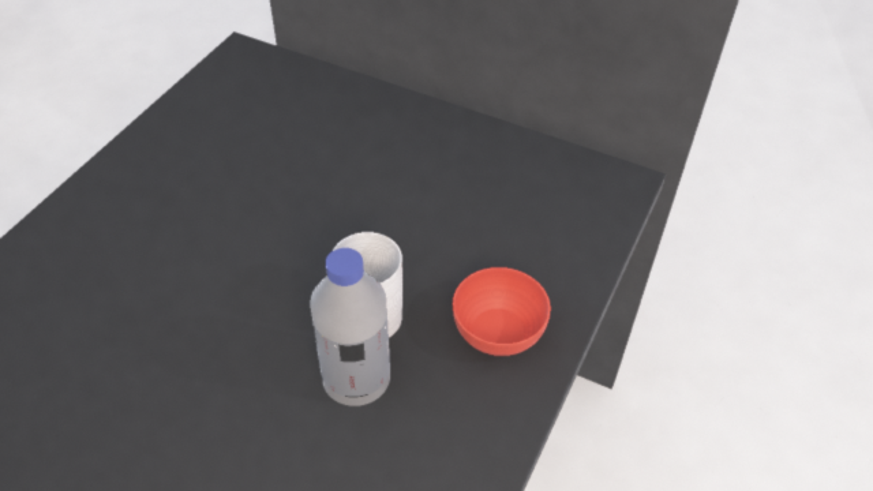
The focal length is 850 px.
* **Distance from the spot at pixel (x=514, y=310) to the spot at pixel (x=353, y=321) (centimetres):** 21.9cm
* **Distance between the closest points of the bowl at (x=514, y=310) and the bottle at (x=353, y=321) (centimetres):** 7.0cm
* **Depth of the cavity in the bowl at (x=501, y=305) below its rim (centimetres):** 4.0cm
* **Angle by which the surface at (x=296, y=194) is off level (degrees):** 0 degrees
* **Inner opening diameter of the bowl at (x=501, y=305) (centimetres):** 9.0cm
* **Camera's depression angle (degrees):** 49 degrees
